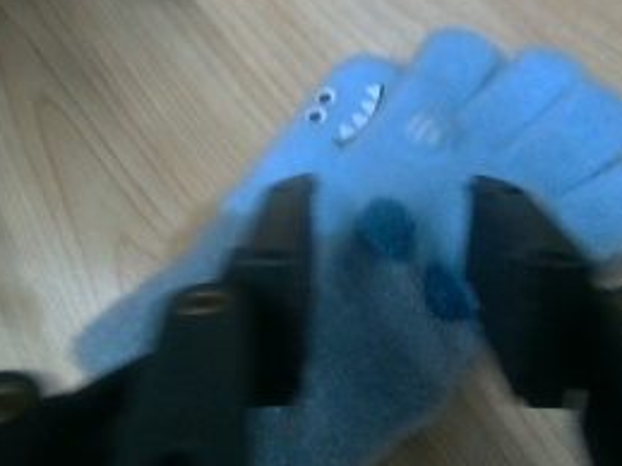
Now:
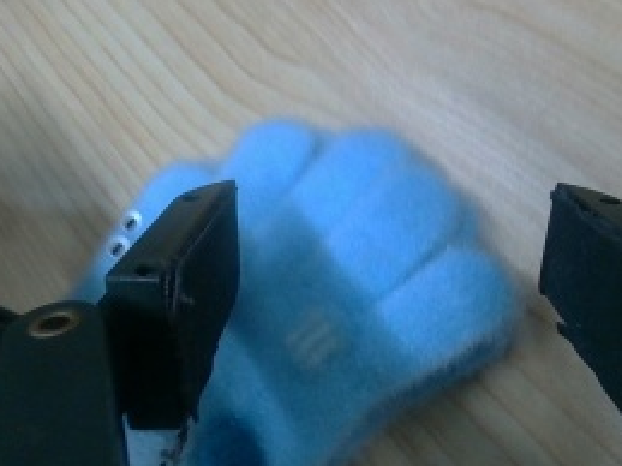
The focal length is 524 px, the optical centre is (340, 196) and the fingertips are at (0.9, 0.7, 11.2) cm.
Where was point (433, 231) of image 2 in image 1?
[617, 143]
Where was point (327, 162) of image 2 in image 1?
[517, 71]
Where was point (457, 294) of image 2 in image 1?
out of view
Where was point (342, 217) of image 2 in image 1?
[534, 117]
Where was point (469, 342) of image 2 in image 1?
out of view
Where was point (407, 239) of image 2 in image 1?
[594, 144]
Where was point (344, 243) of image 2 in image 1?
[536, 139]
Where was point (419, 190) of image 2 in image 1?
[605, 108]
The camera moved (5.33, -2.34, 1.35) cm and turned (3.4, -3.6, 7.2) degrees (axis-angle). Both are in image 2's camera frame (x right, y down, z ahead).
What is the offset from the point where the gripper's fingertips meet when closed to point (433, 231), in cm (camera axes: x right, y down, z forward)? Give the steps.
Same point in image 1: (617, 143)
Lens distortion: small
Corrected for the turn = (617, 143) rotated by (-3.4, 3.6, -7.2) degrees = (651, 136)
Parallax in x = 651 - 433 = 218 px
Pixels from centre = 651 - 340 = 311 px
Depth = (focal length * move right - pixels from centre * move ahead) / parallax = (524 * 5.33 - 311 * 1.35) / 218 = (2792.92 - 419.85) / 218 = 2373.07 / 218 = 10.9 cm
Right of the camera = (x - centre x) * depth / focal length = (433 - 340) * 10.9 / 524 = 1.9 cm
Down from the camera = (y - centre y) * depth / focal length = (231 - 196) * 10.9 / 524 = 0.7 cm
From the fingertips = (right, down, depth) - fingertips = (1.9, 0.7, 10.9) - (0.9, 0.7, 11.2) = (1.0, 0.0, -0.3) cm
Is that point where the fingertips would close? yes
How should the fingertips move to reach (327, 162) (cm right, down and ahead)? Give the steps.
Same point in image 1: (517, 71)
Lens distortion: small
Corrected for the turn = (517, 71) rotated by (-3.4, 3.6, -7.2) degrees = (536, 78)
Parallax in x = 536 - 327 = 209 px
Pixels from centre = 536 - 340 = 196 px
Depth = (focal length * move right - pixels from centre * move ahead) / parallax = (524 * 5.33 - 196 * 1.35) / 209 = (2792.92 - 264.6) / 209 = 2528.32 / 209 = 12.1 cm
Right of the camera = (x - centre x) * depth / focal length = (327 - 340) * 12.1 / 524 = -0.3 cm
Down from the camera = (y - centre y) * depth / focal length = (162 - 196) * 12.1 / 524 = -0.8 cm
From the fingertips = (right, down, depth) - fingertips = (-0.3, -0.8, 12.1) - (0.9, 0.7, 11.2) = (-1.2, -1.5, 0.9) cm
Is that point where the fingertips would close? maybe
